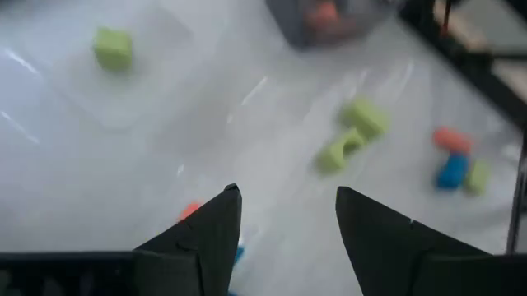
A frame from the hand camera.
<question>If a curtain were drawn across the photo starting from the left edge, would the orange block at x=450, y=140 be hidden before the centre is?</question>
<answer>no</answer>
<question>If the left and right halves of the photo were swapped, would the orange block at x=450, y=140 end up in the right half?</question>
<answer>no</answer>
<question>The blue block at x=453, y=173 would end up on which side, left or right, if the picture were turned through 180°?</question>
<answer>left</answer>
